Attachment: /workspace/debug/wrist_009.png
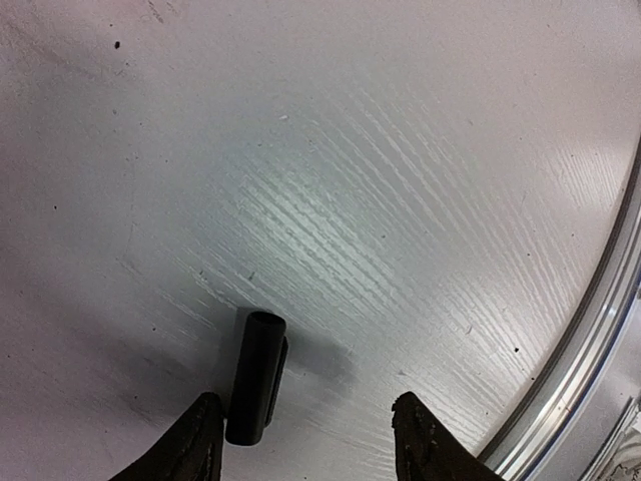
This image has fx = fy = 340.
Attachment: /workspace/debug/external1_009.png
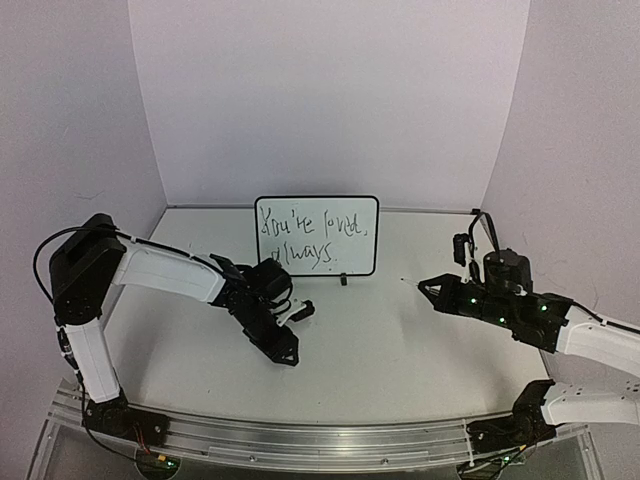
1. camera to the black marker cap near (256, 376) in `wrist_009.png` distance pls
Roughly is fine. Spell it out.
eighty-eight millimetres
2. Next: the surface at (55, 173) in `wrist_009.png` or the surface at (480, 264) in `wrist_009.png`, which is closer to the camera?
the surface at (55, 173) in `wrist_009.png`
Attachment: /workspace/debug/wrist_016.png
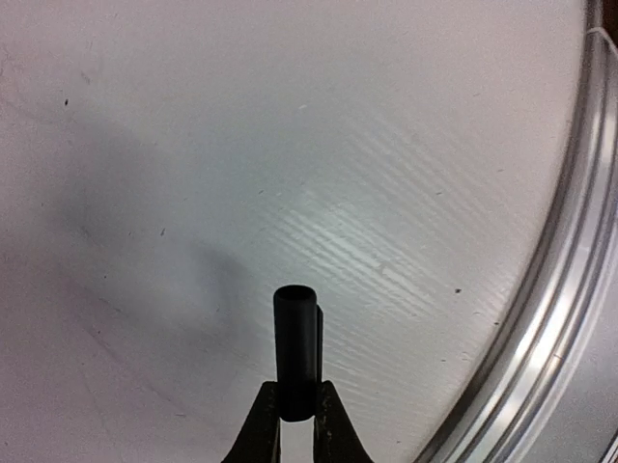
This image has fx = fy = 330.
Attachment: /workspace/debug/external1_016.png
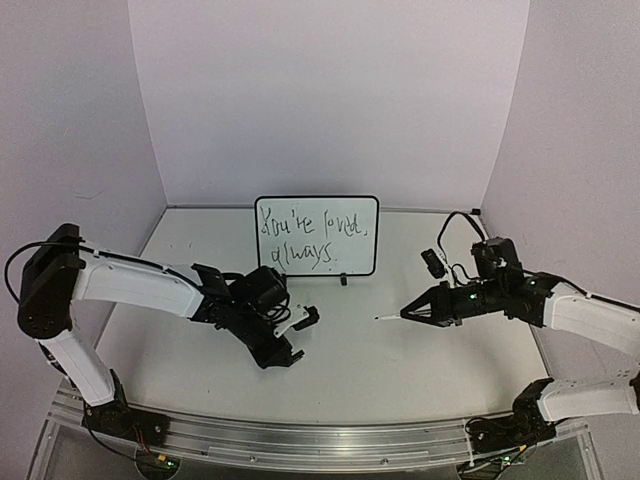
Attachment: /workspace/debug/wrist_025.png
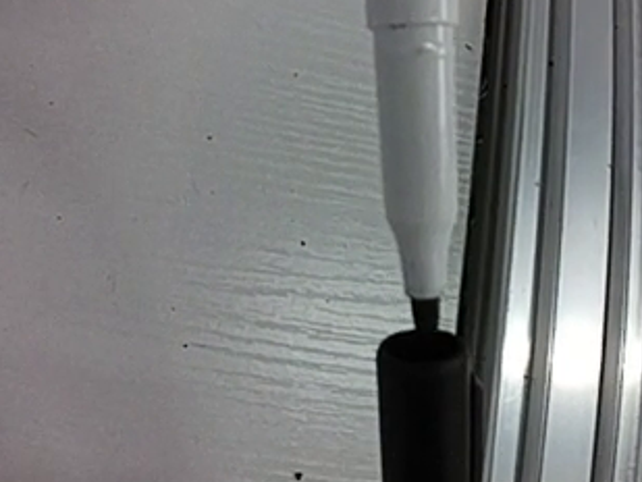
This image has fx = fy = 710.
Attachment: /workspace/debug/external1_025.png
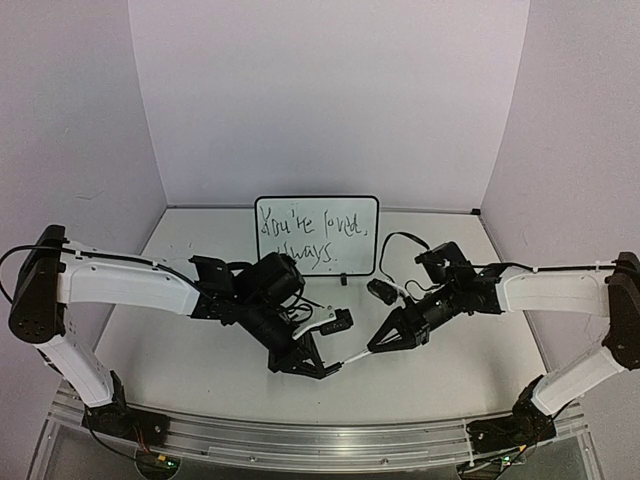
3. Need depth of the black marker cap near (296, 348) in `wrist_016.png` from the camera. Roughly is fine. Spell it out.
seventy-nine millimetres
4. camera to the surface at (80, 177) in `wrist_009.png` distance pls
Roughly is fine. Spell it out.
seventy-two millimetres
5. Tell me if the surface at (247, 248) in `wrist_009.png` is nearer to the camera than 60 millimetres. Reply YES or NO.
NO
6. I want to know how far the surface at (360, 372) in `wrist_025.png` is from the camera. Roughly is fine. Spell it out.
two hundred seventeen millimetres
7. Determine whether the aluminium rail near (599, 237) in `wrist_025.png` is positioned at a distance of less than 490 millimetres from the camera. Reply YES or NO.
YES
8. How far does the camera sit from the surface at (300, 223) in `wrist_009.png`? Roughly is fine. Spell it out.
ninety-four millimetres
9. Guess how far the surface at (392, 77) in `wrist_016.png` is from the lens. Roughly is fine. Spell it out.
one hundred fifty-three millimetres
